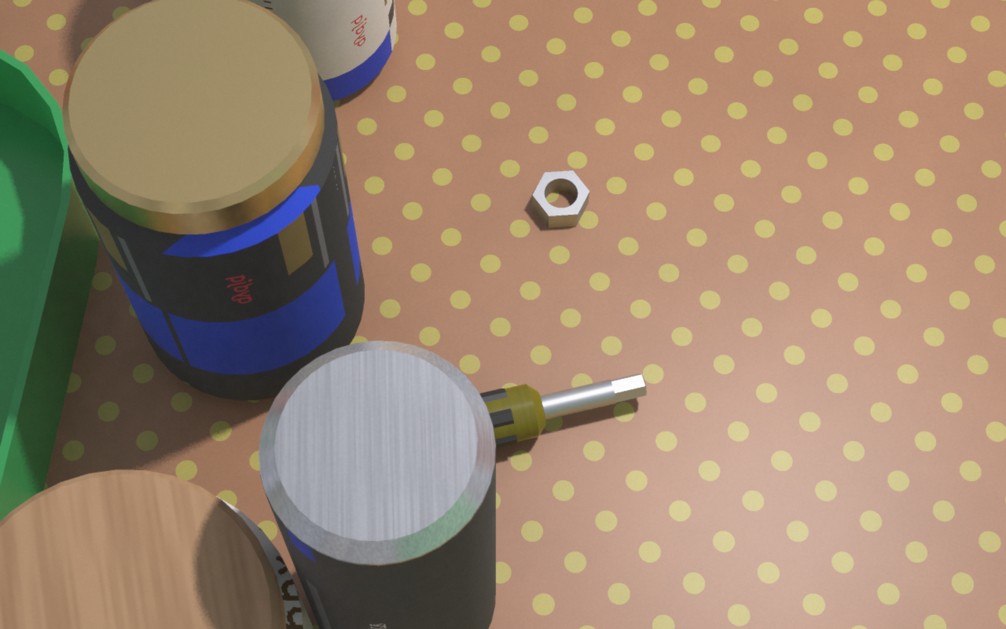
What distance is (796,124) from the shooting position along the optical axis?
22.01 inches

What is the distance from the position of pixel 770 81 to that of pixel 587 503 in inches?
6.43

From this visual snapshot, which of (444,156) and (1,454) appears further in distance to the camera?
(444,156)

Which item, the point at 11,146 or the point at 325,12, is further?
the point at 11,146

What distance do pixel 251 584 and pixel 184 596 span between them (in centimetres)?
1.6

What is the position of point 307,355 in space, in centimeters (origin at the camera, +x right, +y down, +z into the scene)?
(-5.8, 1.2, 49.6)

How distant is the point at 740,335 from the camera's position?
1.730 ft

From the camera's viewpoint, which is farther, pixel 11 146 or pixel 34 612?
pixel 11 146

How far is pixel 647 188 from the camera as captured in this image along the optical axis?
54.9 centimetres

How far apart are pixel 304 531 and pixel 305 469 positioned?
0.54 inches

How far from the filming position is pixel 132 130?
41.3cm

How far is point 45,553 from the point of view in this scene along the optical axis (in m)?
0.40

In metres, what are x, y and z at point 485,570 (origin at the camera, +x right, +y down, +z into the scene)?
(-0.004, 0.065, 0.422)

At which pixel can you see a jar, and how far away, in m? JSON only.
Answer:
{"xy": [218, 190], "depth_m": 0.406}

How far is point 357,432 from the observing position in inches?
14.60

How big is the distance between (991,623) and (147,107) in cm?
28.2

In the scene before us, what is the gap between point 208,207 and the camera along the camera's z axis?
1.330 ft

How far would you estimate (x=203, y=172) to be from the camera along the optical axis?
40.8 centimetres
